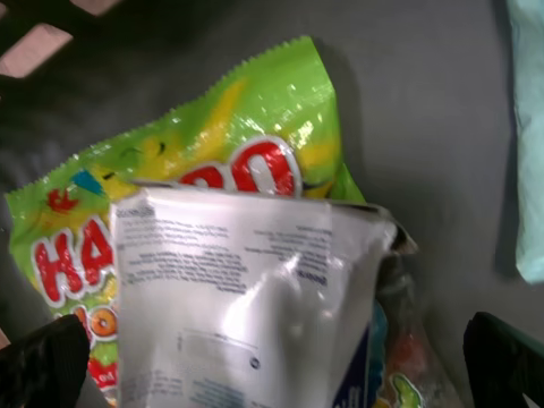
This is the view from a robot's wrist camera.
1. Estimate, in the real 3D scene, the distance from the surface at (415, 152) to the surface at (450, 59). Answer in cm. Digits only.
3.1
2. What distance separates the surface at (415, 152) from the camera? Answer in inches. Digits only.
5.0
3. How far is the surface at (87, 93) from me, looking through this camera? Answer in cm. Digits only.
13.9
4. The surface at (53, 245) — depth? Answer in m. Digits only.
0.139
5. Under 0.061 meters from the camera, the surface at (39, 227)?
no
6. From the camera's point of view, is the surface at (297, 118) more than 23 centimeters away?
no
